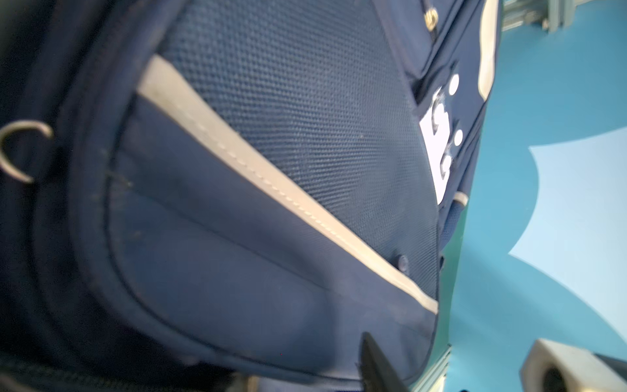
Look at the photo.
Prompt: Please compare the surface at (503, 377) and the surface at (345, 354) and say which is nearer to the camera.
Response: The surface at (345, 354)

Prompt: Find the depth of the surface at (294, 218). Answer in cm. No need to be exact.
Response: 8 cm

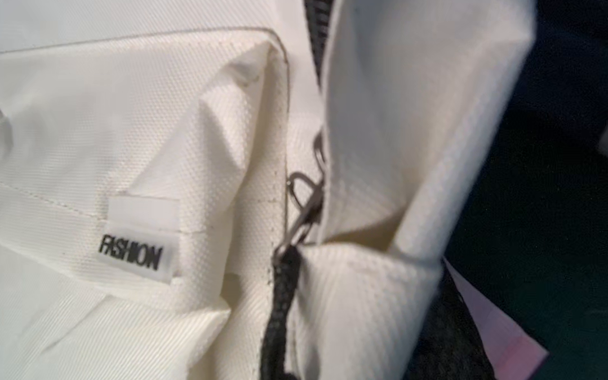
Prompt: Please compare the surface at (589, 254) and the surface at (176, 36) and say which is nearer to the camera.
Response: The surface at (176, 36)

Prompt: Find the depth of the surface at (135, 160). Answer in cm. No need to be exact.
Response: 11 cm

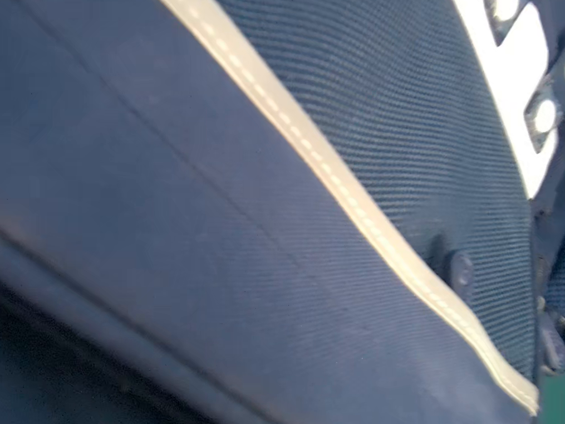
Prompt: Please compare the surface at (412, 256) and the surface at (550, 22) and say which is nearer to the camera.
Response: The surface at (412, 256)

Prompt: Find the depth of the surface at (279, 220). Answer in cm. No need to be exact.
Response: 7 cm

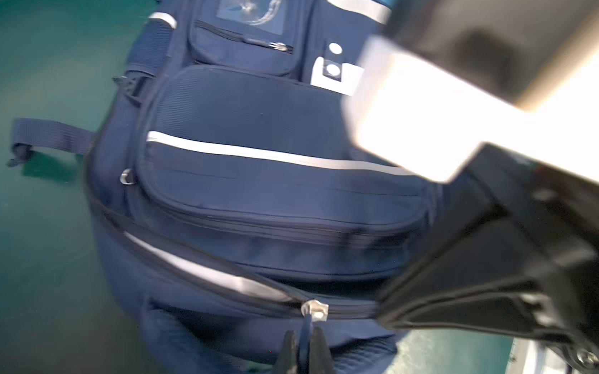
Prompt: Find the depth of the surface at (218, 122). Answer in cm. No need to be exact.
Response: 18 cm

